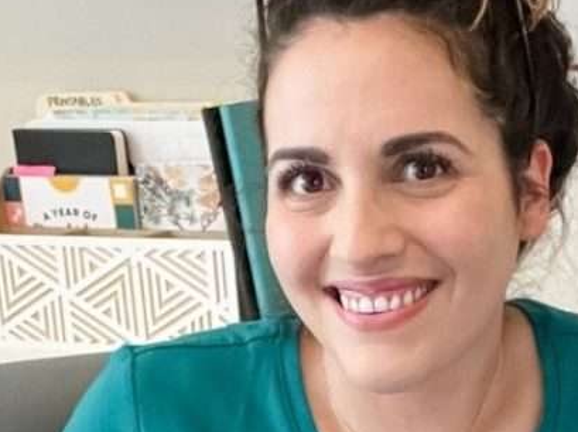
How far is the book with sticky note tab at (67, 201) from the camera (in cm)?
175.0
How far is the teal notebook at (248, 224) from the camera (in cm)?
141.5
